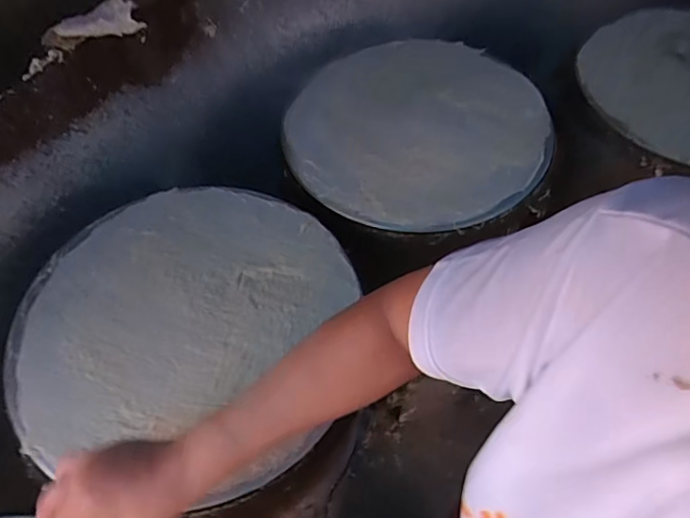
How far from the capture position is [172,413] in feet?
1.731

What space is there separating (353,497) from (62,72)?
109.9cm

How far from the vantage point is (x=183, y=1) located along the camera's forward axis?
2.487 ft

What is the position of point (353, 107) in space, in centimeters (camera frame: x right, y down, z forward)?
(1.2, -21.5, 77.2)

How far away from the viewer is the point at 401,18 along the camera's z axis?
1.041 m

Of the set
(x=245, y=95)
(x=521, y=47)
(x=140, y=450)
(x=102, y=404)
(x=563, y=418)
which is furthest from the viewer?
(x=521, y=47)

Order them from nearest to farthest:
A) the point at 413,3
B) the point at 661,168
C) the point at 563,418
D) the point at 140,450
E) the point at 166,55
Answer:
1. the point at 563,418
2. the point at 140,450
3. the point at 661,168
4. the point at 166,55
5. the point at 413,3

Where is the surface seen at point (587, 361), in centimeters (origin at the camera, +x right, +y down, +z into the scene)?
(10.4, 4.4, 22.3)

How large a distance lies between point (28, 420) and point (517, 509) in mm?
479

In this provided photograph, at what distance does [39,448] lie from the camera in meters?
0.517

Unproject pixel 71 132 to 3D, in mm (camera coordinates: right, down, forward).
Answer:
(-355, -164, 711)

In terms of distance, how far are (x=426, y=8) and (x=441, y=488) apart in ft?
3.692

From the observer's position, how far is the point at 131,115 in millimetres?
776

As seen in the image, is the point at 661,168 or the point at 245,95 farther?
the point at 245,95

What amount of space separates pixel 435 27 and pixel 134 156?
2.278 feet

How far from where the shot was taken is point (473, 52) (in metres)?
0.822

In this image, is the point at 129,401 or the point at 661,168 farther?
the point at 661,168

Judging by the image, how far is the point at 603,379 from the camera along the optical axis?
0.716 ft

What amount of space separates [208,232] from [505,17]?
2.928ft

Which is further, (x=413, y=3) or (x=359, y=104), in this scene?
(x=413, y=3)

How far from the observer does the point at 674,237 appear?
0.628 feet

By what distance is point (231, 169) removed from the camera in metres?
0.946
